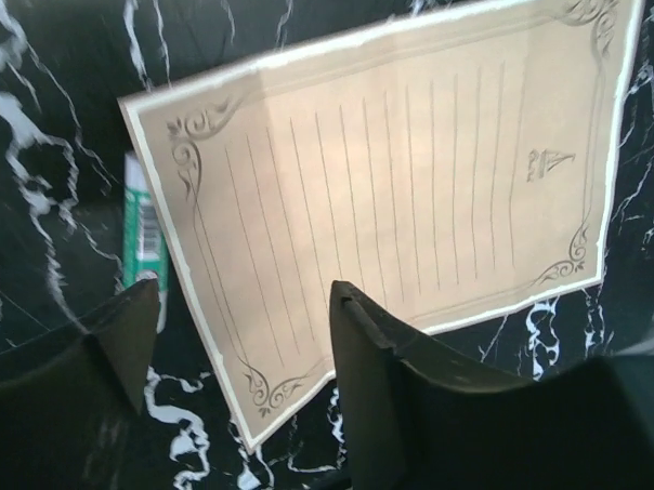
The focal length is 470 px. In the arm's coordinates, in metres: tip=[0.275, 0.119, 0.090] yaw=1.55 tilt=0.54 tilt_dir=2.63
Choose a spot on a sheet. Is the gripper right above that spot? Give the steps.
Sheet: pixel (384, 159)
Where the gripper would land: (203, 213)
Gap right in the picture ~ 0.095 m
Gap up in the picture ~ 0.016 m
Picture right, in the arm's axes = (cos(yaw), sin(yaw)) = (cos(1.55), sin(1.55)) = (0.021, 1.000)
Picture up, in the arm's axes = (-sin(yaw), cos(yaw)) = (-1.000, 0.021)
Move = gap right * picture right + gap up * picture up = 0.095 * (0.021, 1.000) + 0.016 * (-1.000, 0.021) = (-0.014, 0.095) m
Goal = tip + move = (0.275, 0.119) + (-0.014, 0.095) = (0.261, 0.214) m
Distance to move = sqrt((-0.014)**2 + 0.095**2) = 0.096 m
Lined up (within 0.02 m)? 0.096 >= 0.02, so no
